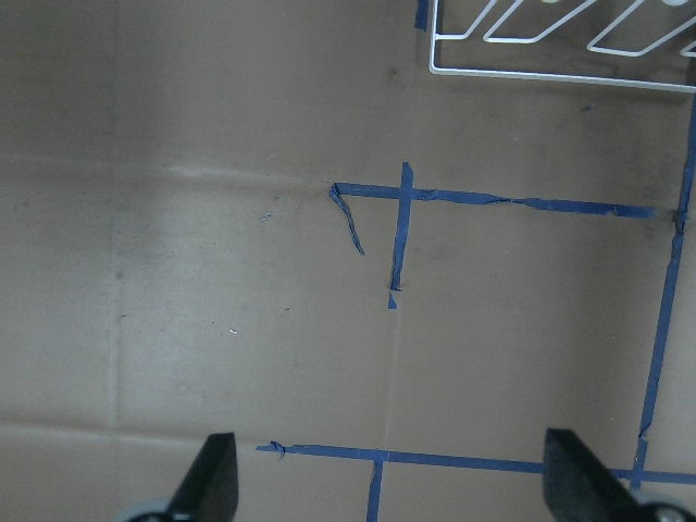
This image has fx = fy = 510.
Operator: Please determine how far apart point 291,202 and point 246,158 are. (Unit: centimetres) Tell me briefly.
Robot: Somewhere around 5.4 cm.
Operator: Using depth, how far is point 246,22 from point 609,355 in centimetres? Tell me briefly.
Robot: Somewhere around 43.0 cm.
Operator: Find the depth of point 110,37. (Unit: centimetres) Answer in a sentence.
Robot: It's about 42.3 cm away.
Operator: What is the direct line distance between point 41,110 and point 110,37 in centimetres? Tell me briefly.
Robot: ~8.6 cm
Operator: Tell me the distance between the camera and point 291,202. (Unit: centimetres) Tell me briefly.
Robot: Roughly 44.1 cm from the viewpoint.
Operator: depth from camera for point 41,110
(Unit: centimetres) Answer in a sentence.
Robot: That's 43.1 cm.
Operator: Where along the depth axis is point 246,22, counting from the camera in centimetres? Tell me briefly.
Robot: Approximately 42.0 cm.
